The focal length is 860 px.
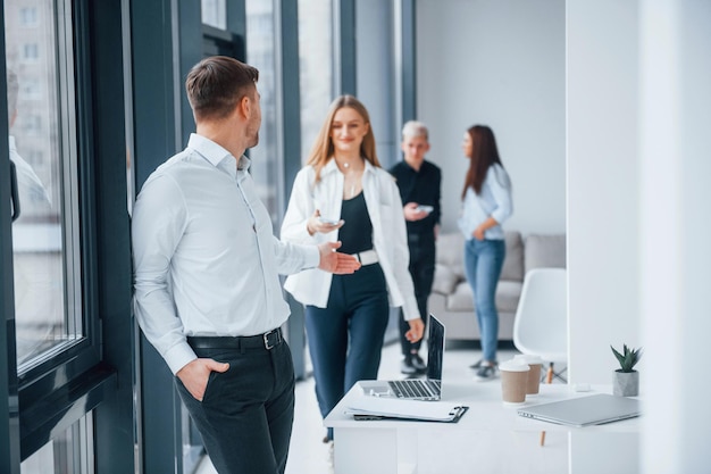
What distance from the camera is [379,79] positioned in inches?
308

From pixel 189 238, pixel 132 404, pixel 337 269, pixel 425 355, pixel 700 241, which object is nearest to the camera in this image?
pixel 700 241

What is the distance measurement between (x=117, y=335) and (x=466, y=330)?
493 centimetres

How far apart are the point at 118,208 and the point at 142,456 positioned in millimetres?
978

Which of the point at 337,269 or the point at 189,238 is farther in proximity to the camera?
the point at 337,269

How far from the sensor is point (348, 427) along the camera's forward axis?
251cm

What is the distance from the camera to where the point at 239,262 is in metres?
2.06

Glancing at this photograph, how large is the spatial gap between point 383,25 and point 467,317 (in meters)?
2.79

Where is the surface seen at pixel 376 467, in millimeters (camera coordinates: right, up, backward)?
(62, -676, -2531)

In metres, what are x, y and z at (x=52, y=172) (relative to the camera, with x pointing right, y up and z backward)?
(-0.79, 0.17, -2.26)

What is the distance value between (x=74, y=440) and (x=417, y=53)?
6509mm

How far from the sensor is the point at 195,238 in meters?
2.03

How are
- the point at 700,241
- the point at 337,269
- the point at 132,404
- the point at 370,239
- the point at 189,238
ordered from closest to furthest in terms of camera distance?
the point at 700,241, the point at 189,238, the point at 132,404, the point at 337,269, the point at 370,239

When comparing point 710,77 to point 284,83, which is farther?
point 284,83

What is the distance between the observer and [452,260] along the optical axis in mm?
7613

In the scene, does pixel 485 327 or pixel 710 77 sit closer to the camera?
pixel 710 77

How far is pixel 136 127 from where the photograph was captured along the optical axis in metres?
2.72

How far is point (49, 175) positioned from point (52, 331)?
406 mm

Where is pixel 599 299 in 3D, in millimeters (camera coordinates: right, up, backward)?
(981, -252, -3479)

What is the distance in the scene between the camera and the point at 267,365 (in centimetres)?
210

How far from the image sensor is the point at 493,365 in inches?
242

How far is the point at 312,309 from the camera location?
379 centimetres

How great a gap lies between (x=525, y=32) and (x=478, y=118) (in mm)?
906
